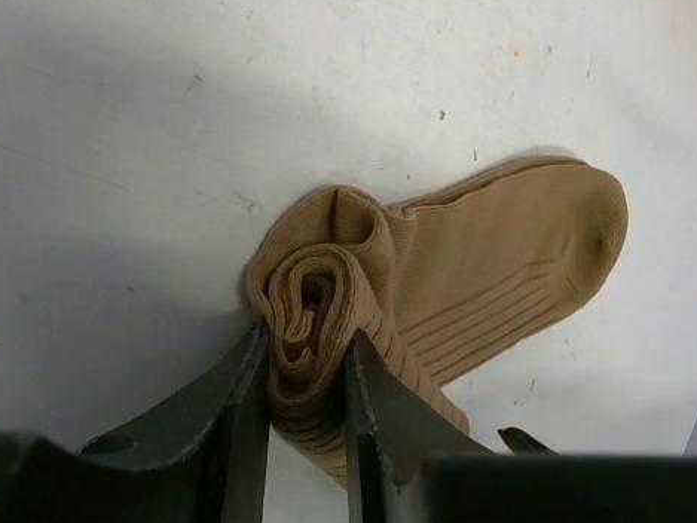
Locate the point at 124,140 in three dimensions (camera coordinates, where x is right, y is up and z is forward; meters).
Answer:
(-0.046, 0.025, 0.119)

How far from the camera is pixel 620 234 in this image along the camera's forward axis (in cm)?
25.9

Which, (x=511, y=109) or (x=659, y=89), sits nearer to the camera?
(x=511, y=109)

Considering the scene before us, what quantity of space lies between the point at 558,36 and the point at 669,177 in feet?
0.57

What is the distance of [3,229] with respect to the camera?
0.11m

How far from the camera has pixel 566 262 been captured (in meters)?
0.26

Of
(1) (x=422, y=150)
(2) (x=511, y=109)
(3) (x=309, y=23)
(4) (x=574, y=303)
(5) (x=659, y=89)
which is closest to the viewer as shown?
(3) (x=309, y=23)

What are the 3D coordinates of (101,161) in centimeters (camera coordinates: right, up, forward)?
(-5.0, 2.0, 11.7)

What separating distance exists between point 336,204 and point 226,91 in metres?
0.04

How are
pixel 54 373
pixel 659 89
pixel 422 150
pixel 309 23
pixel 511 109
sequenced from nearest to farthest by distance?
pixel 54 373 → pixel 309 23 → pixel 422 150 → pixel 511 109 → pixel 659 89

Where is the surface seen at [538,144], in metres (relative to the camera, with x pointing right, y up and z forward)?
(0.076, 0.047, 0.235)

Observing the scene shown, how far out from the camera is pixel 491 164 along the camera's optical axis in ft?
0.71

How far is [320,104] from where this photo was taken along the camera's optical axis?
0.15 metres

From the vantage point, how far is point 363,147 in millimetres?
168

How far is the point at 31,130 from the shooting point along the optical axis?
10.6 cm

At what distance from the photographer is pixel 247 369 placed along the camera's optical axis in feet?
0.36

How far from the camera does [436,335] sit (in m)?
0.21

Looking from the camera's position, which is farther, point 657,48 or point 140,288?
point 657,48

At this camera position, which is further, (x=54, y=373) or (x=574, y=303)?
(x=574, y=303)

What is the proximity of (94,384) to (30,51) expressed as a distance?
2.80 inches

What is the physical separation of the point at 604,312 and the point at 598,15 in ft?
0.57

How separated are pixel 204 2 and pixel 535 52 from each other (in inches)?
5.37

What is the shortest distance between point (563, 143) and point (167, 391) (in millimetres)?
191
